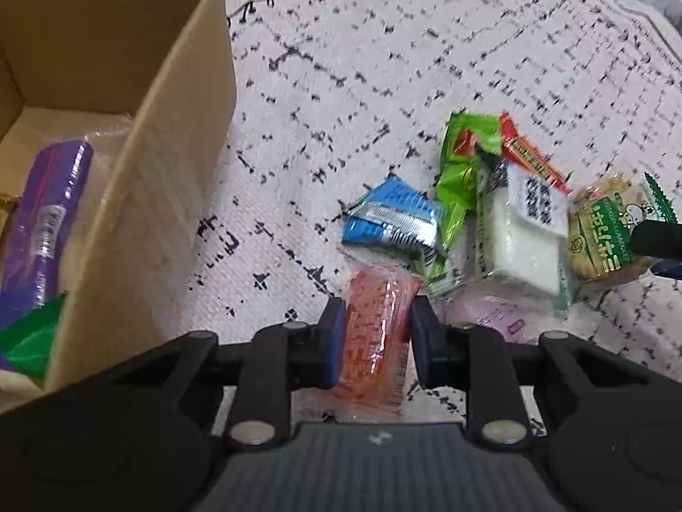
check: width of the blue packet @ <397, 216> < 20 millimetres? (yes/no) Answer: no
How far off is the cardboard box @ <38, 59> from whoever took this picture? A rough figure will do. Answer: about 17 centimetres
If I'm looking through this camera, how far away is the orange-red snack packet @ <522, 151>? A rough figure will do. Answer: about 26 centimetres
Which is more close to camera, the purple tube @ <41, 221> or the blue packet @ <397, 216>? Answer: the purple tube
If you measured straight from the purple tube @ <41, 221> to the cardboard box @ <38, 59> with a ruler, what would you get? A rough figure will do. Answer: about 11 centimetres
